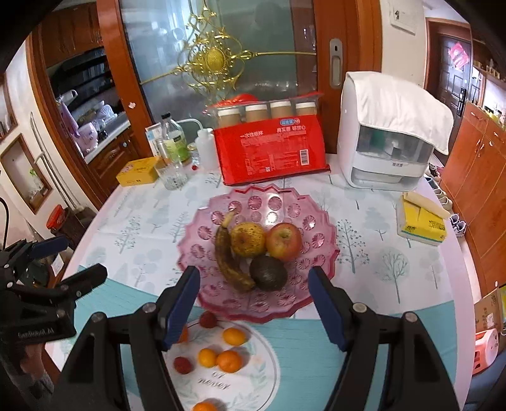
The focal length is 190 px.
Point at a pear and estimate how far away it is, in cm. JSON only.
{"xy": [248, 239], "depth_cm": 33.7}
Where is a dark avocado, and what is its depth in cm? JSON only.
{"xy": [269, 273], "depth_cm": 28.6}
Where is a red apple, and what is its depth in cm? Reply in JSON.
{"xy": [283, 242], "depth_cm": 31.1}
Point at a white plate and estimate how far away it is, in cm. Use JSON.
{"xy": [253, 364], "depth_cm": 24.4}
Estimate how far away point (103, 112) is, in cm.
109.9
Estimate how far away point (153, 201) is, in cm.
52.8
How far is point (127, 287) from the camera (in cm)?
35.0
